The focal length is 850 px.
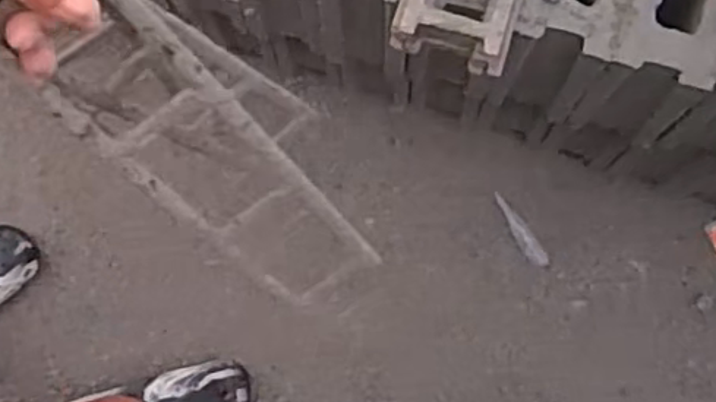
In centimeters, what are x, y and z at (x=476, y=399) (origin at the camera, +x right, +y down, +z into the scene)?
(16.3, 27.4, 116.6)

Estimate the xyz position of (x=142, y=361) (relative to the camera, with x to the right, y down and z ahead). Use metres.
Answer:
(-0.301, 0.226, 1.193)

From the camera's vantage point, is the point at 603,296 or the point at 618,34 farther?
the point at 603,296

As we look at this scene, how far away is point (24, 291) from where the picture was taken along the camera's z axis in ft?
4.017

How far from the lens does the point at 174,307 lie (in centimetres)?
121.1

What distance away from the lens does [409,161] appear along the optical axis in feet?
4.090

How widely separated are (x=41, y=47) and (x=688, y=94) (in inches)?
22.94

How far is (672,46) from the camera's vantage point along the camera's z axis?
78.2cm

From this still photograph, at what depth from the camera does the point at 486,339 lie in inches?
46.83

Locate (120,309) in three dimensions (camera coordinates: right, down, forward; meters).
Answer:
(-0.338, 0.154, 1.215)

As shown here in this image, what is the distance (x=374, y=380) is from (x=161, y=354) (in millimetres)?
301

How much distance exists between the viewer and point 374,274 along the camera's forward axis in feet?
3.906

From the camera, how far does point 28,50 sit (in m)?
0.478

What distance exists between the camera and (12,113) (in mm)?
1276

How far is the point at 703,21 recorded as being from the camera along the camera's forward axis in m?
0.794

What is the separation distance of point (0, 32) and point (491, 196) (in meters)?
0.860

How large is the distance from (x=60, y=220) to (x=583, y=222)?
75.5 cm

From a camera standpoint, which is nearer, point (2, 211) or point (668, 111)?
point (668, 111)

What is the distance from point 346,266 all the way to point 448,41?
0.220 metres

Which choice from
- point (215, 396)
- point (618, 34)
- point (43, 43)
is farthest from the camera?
point (215, 396)

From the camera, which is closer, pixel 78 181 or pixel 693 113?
pixel 693 113

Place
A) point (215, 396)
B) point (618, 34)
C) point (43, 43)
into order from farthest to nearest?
point (215, 396) > point (618, 34) > point (43, 43)

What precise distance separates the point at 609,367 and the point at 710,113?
0.475 m
